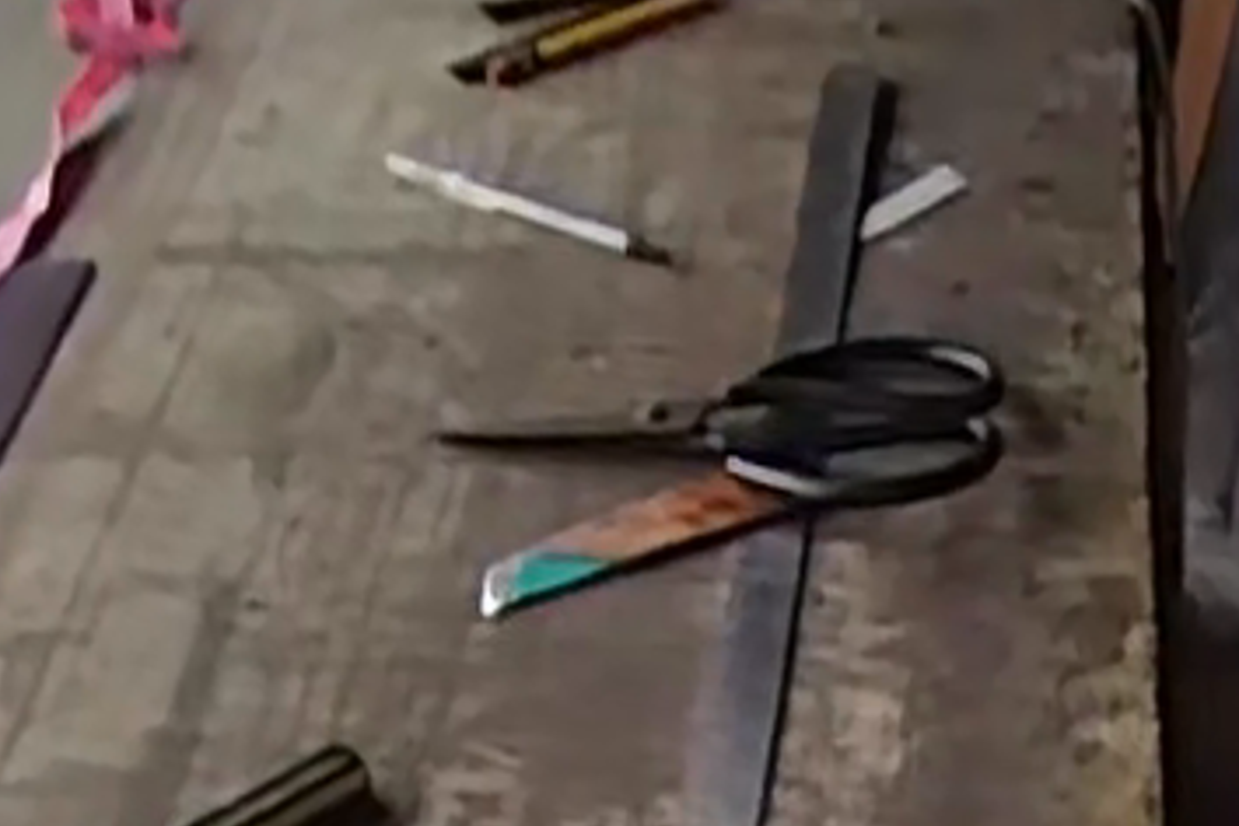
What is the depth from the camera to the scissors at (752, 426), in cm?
90.5
